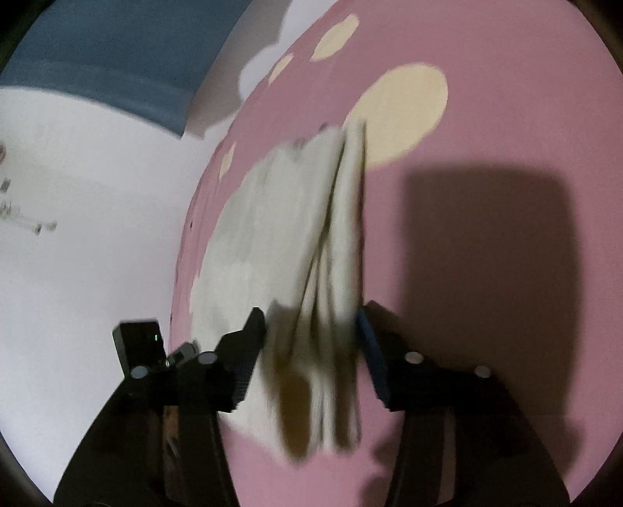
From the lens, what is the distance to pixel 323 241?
0.495 feet

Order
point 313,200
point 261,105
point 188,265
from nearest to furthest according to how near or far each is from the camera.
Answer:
point 313,200, point 261,105, point 188,265

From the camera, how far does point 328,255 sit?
0.14 metres

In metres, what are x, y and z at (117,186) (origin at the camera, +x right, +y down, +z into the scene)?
(-1.083, -0.364, 0.977)

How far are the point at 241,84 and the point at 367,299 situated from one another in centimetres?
78.1

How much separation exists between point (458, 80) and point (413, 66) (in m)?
0.05

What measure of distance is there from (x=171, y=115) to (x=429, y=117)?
0.80 m

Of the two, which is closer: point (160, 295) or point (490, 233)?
point (490, 233)

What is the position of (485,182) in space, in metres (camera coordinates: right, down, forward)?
(0.081, -0.032, 0.087)

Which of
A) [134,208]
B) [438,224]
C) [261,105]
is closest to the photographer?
[438,224]

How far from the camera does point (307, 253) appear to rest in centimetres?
14.7

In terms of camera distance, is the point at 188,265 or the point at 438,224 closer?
the point at 438,224

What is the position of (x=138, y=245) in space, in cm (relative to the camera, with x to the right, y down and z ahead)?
(-86.3, -2.8, 97.3)

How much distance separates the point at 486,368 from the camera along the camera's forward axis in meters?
0.06

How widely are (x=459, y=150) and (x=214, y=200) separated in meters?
0.56

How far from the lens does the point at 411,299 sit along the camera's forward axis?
0.11 meters

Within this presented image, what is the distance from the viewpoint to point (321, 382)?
11.5 centimetres

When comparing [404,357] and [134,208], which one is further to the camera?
[134,208]

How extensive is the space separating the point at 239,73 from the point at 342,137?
66.2cm

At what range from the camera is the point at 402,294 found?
11.2 cm

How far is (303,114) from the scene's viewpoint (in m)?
0.27

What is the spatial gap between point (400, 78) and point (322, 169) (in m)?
0.10

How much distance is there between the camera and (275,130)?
33.2 cm
